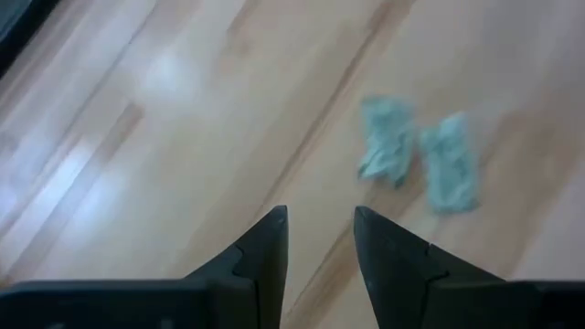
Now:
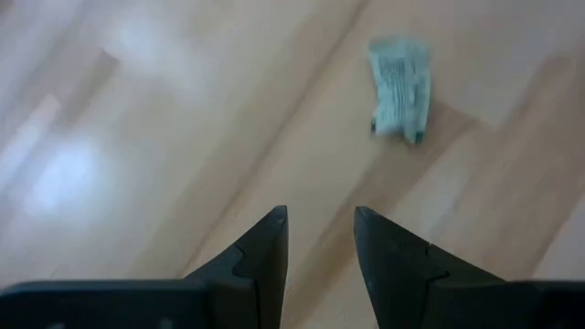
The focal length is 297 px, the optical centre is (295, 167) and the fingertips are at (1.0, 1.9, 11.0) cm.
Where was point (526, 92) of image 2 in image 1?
[487, 146]
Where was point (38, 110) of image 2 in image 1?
[76, 148]
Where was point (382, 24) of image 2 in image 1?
[373, 82]
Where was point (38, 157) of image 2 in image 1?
[78, 187]
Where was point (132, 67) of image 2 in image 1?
[159, 111]
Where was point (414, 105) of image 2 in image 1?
[398, 152]
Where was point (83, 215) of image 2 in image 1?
[118, 236]
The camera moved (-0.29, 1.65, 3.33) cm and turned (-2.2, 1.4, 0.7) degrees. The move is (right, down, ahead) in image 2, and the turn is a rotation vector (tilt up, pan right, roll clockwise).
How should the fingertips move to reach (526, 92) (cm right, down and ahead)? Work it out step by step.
Same point in image 1: (487, 146)
Lens distortion: small
With the camera's turn undone = (487, 146) rotated by (2.2, -1.4, -0.7) degrees = (477, 133)
Parallax in x = 477 - 526 = -49 px
Pixels from centre = 477 - 295 = 182 px
Depth = (focal length · move right - pixels from centre · move ahead) / parallax = (297 · (-0.29) - 182 · 3.33) / (-49) = (-86.13 - 606.06) / (-49) = -692.19 / (-49) = 14.1 cm
Right of the camera ≈ 11.2 cm
Down from the camera ≈ -3.6 cm
Offset = (right, down, depth) - fingertips = (11.2, -3.6, 14.1) - (1.0, 1.9, 11.0) = (10.2, -5.5, 3.1) cm
If I closed now, would that point be between the fingertips? no
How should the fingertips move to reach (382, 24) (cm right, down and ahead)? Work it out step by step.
Same point in image 1: (373, 82)
Lens distortion: small
With the camera's turn undone = (373, 82) rotated by (2.2, -1.4, -0.7) degrees = (365, 69)
Parallax in y = 69 - 24 = 45 px
Pixels from centre = 69 - 167 = -98 px
Depth = (focal length · move down - pixels from centre · move ahead) / parallax = (297 · 1.65 - (-98) · 3.33) / 45 = (490.05 - (-326.34)) / 45 = 816.39 / 45 = 18.1 cm
Right of the camera = (x - centre x) · depth / focal length = (382 - 295) · 18.1 / 297 = 5.3 cm
Down from the camera = (y - centre y) · depth / focal length = (24 - 167) · 18.1 / 297 = -8.7 cm
Offset = (right, down, depth) - fingertips = (5.3, -8.7, 18.1) - (1.0, 1.9, 11.0) = (4.3, -10.6, 7.1) cm
If I closed now, would that point be between the fingertips? no
